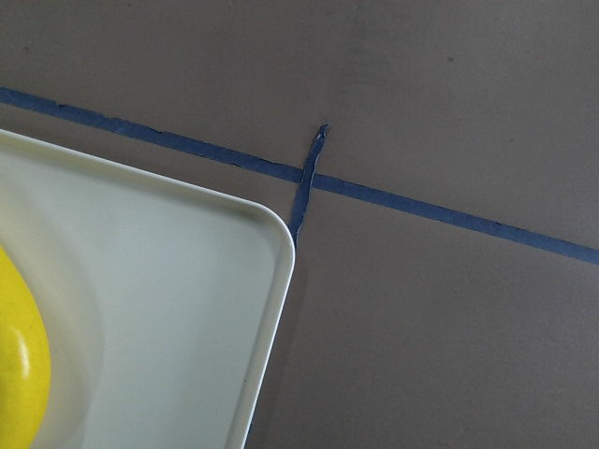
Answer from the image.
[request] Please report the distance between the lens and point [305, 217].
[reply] Around 29.1 cm
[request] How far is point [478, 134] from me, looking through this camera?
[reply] Around 30.9 cm
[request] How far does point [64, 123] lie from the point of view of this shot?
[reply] Around 28.0 cm
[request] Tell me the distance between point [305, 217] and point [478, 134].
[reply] Around 13.8 cm
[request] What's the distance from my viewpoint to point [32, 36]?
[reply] Around 28.3 cm
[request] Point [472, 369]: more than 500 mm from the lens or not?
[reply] Nope
